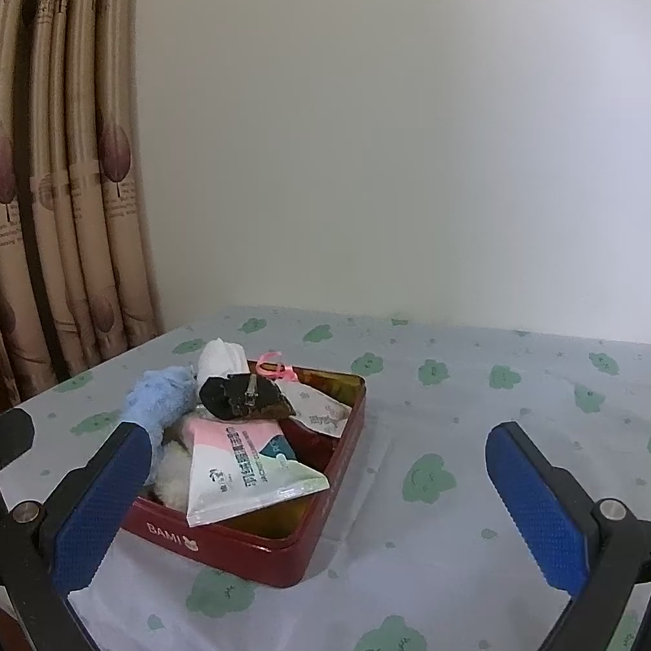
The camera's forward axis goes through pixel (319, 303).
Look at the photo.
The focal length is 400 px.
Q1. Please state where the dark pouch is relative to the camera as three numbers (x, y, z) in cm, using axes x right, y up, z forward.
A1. (-6.2, -6.6, 29.1)

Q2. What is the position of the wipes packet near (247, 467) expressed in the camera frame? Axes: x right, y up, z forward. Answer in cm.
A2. (-4.6, -10.3, 24.3)

